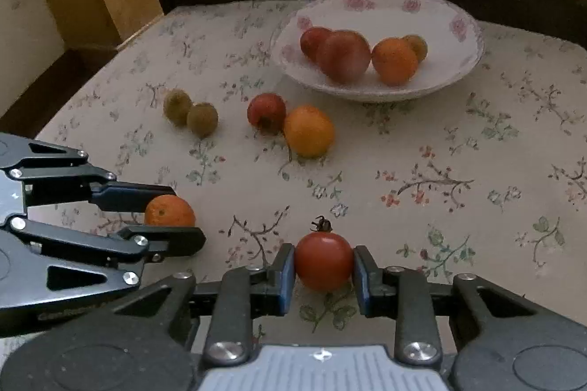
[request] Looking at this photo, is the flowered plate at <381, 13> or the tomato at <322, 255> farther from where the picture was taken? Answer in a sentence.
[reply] Given the flowered plate at <381, 13> and the tomato at <322, 255>, the farther one from the lens is the flowered plate.
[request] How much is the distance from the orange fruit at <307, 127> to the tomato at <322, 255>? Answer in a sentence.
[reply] Measured point to point, the orange fruit at <307, 127> and the tomato at <322, 255> are 0.098 meters apart.
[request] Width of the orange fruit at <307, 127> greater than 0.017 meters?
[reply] Yes
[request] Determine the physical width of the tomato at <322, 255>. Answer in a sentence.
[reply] In reality, the tomato at <322, 255> is 0.026 meters wide.
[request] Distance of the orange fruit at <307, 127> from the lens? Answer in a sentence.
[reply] From the lens, the orange fruit at <307, 127> is about 0.209 meters away.
